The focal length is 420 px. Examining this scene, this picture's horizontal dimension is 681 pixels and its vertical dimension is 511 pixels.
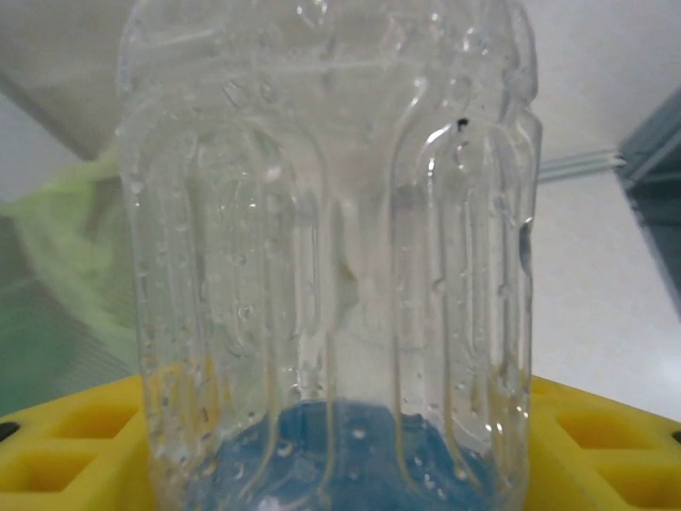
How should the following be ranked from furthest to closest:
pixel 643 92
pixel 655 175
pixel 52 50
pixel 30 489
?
pixel 655 175 → pixel 643 92 → pixel 52 50 → pixel 30 489

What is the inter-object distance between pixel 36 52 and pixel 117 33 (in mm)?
97

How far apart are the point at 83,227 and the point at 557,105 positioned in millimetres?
704

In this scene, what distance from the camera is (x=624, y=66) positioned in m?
0.601

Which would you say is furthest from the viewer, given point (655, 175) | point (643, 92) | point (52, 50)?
point (655, 175)

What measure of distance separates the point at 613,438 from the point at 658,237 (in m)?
3.061

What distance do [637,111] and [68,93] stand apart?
889 mm

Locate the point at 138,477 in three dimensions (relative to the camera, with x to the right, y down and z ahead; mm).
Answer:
(-29, 33, 60)

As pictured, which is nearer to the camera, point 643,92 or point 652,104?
point 643,92

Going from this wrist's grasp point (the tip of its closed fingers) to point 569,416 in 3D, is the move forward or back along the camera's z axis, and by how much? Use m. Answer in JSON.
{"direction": "back", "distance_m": 0.025}

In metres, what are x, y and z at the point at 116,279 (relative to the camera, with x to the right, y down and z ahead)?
(-0.104, 0.012, 0.193)

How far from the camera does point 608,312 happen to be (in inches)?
30.84

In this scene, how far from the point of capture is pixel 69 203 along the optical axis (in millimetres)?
224

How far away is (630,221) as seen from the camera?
83.0 cm

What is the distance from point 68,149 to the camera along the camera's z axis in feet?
1.813

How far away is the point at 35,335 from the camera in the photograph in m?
0.204

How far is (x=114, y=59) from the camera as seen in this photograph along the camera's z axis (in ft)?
1.580

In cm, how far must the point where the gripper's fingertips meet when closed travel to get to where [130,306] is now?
13.5

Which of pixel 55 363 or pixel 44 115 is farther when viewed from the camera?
pixel 44 115

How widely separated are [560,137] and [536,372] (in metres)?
0.437

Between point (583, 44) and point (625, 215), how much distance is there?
43.4cm

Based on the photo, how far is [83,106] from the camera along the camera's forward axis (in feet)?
1.777

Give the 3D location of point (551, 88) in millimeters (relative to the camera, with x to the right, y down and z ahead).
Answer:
(322, -250, 626)

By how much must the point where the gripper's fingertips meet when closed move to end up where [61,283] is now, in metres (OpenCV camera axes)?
(-0.136, -0.015, 0.106)

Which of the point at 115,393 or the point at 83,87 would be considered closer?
the point at 115,393

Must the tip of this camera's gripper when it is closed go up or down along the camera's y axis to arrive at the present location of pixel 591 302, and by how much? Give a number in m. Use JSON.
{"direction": "down", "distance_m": 0.065}

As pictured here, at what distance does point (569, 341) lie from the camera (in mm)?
777
